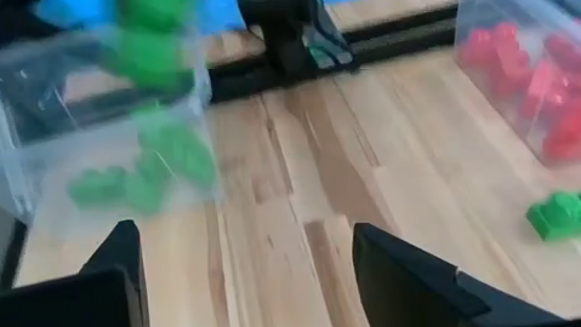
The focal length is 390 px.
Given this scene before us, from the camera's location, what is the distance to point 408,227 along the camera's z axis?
0.389m

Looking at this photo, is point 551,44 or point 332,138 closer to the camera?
point 551,44

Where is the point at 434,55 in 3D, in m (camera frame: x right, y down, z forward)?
(0.196, -0.148, 0.556)

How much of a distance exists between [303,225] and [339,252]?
4.6 cm

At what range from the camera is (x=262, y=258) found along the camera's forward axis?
385 millimetres

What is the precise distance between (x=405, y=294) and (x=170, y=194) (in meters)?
0.392

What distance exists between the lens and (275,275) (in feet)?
1.221

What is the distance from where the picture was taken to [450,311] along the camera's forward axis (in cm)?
6.4

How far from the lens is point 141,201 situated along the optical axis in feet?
1.424

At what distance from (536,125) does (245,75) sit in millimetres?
353

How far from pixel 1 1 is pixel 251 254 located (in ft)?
1.215

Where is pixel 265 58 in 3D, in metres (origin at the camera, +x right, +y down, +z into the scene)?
(-0.037, -0.150, 0.565)

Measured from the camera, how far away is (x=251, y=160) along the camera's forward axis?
0.473 m

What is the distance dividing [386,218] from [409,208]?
2.6cm

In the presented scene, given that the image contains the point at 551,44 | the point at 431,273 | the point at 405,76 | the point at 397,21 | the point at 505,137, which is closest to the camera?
the point at 431,273

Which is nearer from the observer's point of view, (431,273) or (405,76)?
(431,273)

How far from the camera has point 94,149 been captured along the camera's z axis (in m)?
0.331

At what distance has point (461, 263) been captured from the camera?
36.0 cm

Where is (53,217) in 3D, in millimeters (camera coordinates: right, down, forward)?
(-257, 59, 407)

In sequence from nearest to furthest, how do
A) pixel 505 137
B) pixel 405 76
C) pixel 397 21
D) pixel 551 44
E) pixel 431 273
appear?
pixel 431 273, pixel 551 44, pixel 505 137, pixel 405 76, pixel 397 21

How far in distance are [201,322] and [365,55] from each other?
0.404 metres

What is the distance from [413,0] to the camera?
2.130 feet
